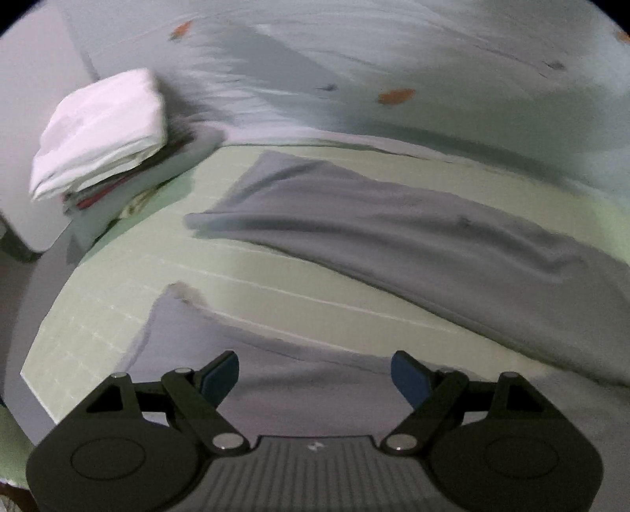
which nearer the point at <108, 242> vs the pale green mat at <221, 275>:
pale green mat at <221, 275>
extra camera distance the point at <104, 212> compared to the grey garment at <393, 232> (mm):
54
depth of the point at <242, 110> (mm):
535
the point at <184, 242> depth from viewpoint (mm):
391
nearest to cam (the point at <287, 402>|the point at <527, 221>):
point at <287, 402>
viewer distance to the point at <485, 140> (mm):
404
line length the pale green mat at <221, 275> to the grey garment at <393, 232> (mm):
222
